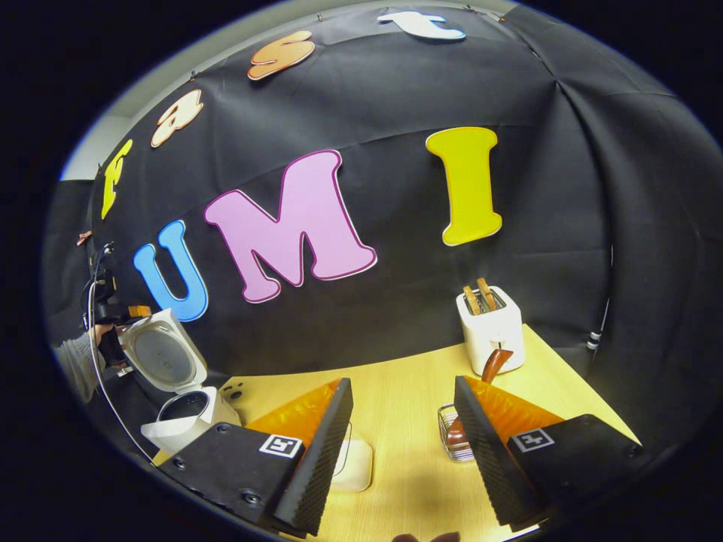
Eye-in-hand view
From the viewpoint of this photo, the point at 299,244 is 50.5 centimetres away.
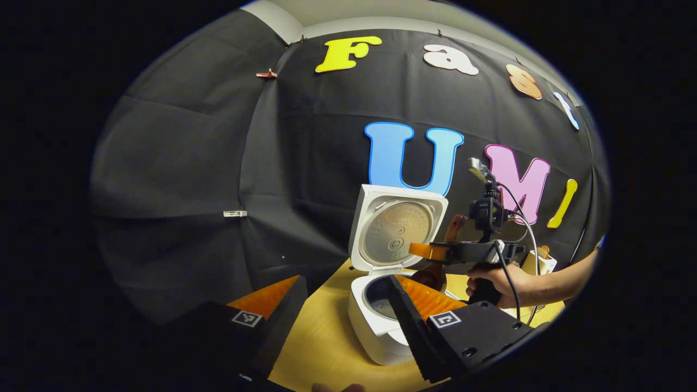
From the viewpoint of this photo, the point at 396,178 is 57.1 centimetres away.
